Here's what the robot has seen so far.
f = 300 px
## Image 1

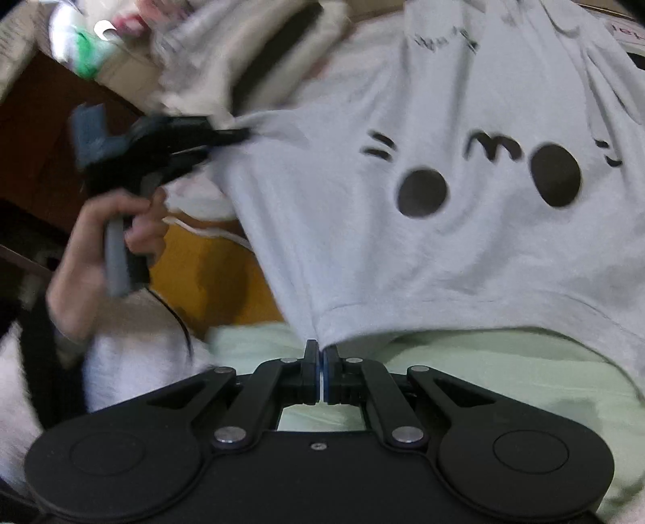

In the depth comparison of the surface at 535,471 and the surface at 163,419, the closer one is the surface at 535,471.
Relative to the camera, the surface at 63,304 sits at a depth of 200 millimeters.
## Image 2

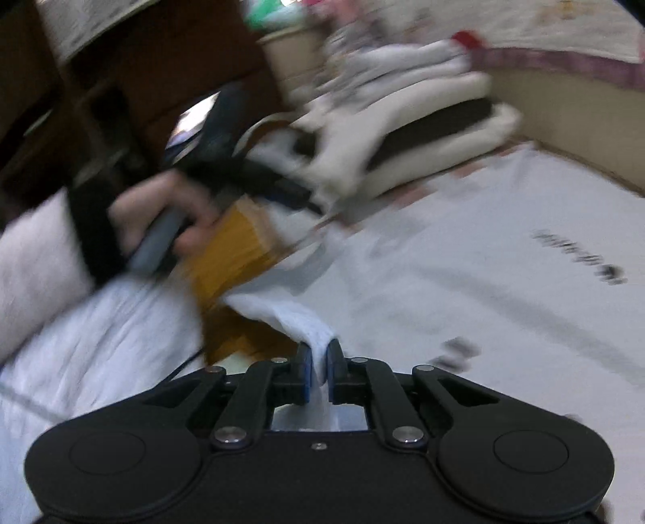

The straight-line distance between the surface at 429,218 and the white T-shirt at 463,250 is 84 millimeters.
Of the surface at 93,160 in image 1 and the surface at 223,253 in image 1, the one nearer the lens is the surface at 93,160 in image 1.
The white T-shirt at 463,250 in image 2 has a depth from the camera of 313 millimeters.
